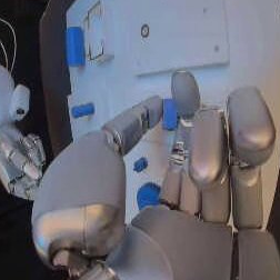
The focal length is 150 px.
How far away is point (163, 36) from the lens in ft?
0.455

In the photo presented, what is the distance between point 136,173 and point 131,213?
75mm

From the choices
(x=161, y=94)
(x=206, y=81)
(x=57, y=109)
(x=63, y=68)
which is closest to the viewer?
(x=206, y=81)

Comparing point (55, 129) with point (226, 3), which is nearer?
point (226, 3)

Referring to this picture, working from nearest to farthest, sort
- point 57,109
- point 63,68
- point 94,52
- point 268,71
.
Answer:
point 268,71 < point 94,52 < point 63,68 < point 57,109

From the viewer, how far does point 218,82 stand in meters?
0.120

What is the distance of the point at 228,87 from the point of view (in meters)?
0.115

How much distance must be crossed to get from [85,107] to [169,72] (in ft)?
0.479

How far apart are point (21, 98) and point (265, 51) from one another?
37.5cm

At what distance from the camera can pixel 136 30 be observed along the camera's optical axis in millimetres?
160

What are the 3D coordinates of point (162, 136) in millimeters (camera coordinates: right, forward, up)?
(25, 168, 2)

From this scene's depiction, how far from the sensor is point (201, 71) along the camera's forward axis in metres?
0.128

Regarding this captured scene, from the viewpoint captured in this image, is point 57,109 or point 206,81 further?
point 57,109

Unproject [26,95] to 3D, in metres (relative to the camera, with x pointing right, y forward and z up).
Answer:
(-0.233, 0.255, 0.068)

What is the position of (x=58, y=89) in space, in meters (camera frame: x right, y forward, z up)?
(-0.231, 0.379, 0.109)

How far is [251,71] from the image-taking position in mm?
99

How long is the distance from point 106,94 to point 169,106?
118mm

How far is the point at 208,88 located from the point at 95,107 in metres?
0.182

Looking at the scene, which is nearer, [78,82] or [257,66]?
[257,66]

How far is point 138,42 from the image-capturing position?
16.2 cm

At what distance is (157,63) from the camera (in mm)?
152

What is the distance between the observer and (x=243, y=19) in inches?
3.61

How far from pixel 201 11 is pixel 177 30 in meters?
0.029
